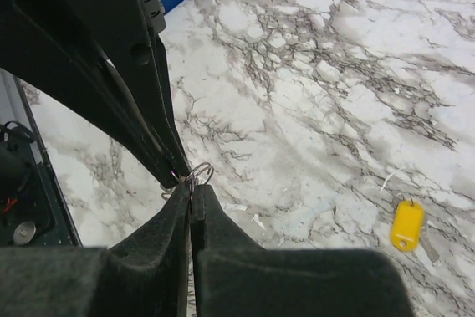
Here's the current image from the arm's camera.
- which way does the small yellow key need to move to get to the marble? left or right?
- left
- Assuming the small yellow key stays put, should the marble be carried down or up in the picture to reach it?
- down
